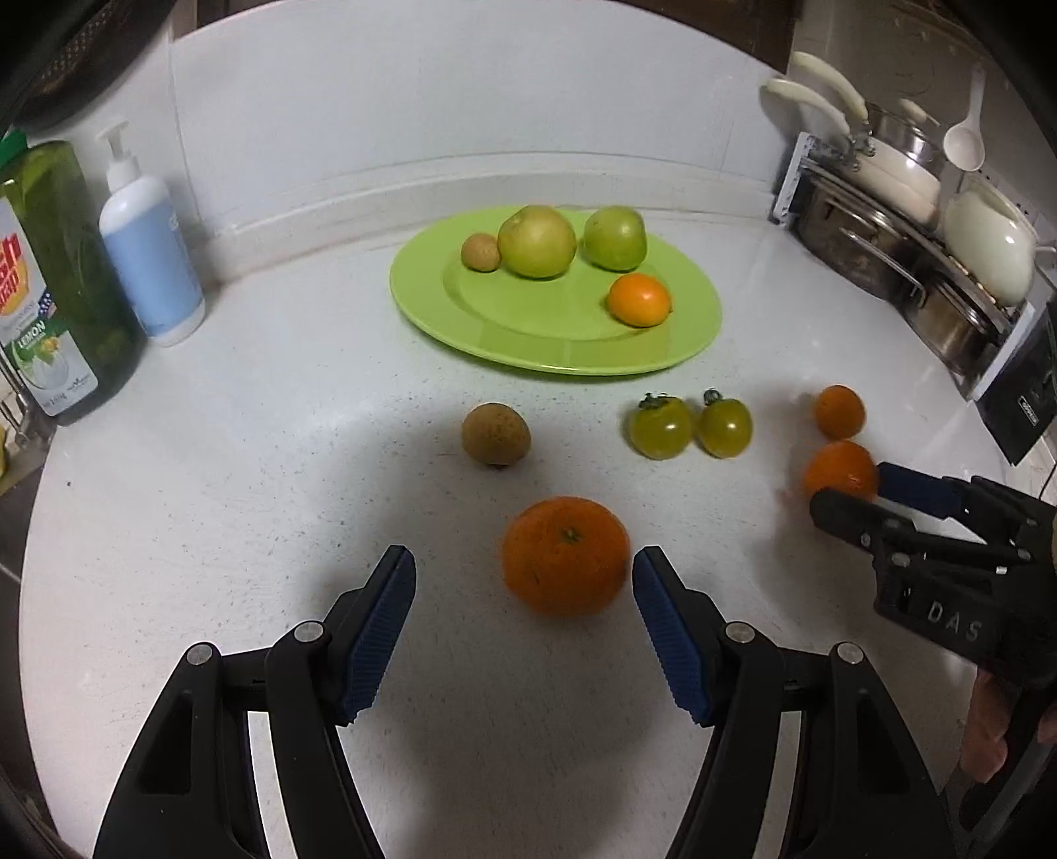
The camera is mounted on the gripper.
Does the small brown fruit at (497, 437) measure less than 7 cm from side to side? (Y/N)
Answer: Y
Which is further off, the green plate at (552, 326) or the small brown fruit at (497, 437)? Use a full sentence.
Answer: Of the green plate at (552, 326) and the small brown fruit at (497, 437), the more remote from the camera is the green plate.
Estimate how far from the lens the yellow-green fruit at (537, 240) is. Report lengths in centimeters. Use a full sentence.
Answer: The distance from the camera to the yellow-green fruit at (537, 240) is 23.0 cm.
